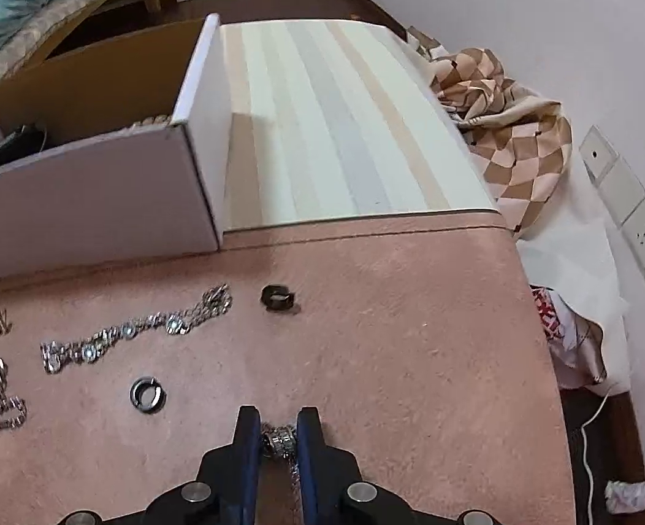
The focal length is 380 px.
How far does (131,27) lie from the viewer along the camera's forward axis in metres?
1.571

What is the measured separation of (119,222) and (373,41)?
0.294m

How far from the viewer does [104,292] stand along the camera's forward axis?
0.153 m

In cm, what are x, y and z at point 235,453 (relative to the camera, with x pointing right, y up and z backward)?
(-2.1, -4.8, -8.5)

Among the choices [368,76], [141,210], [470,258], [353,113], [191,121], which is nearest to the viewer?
[191,121]

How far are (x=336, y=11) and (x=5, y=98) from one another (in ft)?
5.945

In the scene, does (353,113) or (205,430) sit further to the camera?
(353,113)

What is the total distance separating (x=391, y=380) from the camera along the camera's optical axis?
0.137 meters

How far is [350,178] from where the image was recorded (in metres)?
0.197

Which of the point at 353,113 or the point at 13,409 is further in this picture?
the point at 353,113

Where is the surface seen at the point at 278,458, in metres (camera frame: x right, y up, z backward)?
(-0.014, -0.067, -0.118)

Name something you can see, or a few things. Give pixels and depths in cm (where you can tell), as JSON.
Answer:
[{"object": "striped tablecloth", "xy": [328, 120], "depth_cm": 22.9}, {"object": "open white box", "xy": [66, 211], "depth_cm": 12.8}, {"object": "thin necklace", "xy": [280, 441]}, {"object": "dark ring", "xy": [148, 395]}, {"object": "jewelled bracelet", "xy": [136, 331]}, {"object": "pink suede-like cloth", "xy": [402, 364], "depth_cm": 14.1}]

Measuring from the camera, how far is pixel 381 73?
27.3 centimetres

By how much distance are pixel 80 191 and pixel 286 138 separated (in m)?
0.125

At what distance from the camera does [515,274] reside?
0.555 feet

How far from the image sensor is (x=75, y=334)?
0.140m

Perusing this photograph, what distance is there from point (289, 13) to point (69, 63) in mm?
1736

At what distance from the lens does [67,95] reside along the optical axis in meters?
0.189
